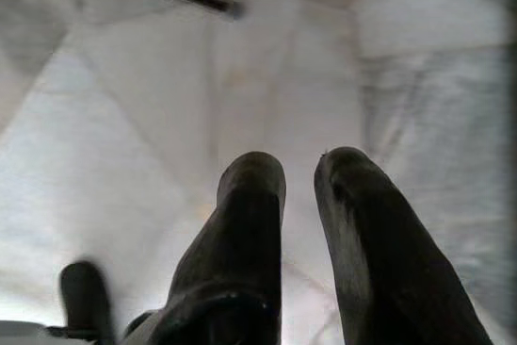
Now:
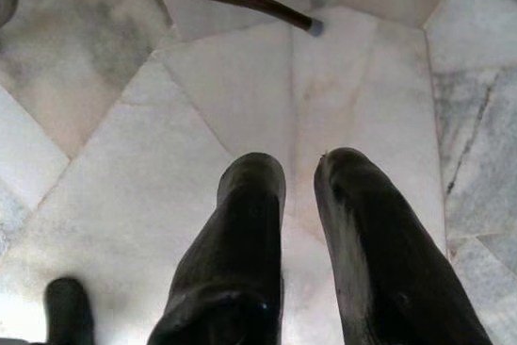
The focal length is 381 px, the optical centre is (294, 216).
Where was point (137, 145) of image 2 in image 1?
[53, 136]
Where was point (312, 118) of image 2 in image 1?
[232, 107]
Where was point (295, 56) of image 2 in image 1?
[213, 41]
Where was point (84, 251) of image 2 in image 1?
[6, 243]
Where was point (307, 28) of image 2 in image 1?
[225, 11]
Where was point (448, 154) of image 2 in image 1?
[374, 145]
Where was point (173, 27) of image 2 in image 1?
[85, 10]
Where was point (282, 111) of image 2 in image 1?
[201, 100]
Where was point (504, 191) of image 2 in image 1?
[432, 184]
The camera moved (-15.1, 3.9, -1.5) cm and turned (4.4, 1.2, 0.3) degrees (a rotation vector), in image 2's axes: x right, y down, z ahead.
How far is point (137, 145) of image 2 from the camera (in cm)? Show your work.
Match in image 1: (53, 136)
Lens distortion: small
Without the rotation = (53, 136) rotated by (-4.4, -1.2, -0.3) degrees = (45, 167)
Parallax in x = 45 - 137 = -92 px
Pixels from centre = 45 - 294 = -249 px
Depth = (focal length * move right - pixels from centre * move ahead) / parallax = (381 * (-15.1) - (-249) * (-1.5)) / (-92) = (-5753.1 - 373.5) / (-92) = -6126.6 / (-92) = 66.6 cm
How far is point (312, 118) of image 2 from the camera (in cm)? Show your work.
Match in image 1: (232, 107)
Lens distortion: small
Without the rotation = (232, 107) rotated by (-4.4, -1.2, -0.3) degrees = (225, 138)
Parallax in x = 225 - 312 = -87 px
Pixels from centre = 225 - 294 = -69 px
Depth = (focal length * move right - pixels from centre * move ahead) / parallax = (381 * (-15.1) - (-69) * (-1.5)) / (-87) = (-5753.1 - 103.5) / (-87) = -5856.6 / (-87) = 67.3 cm
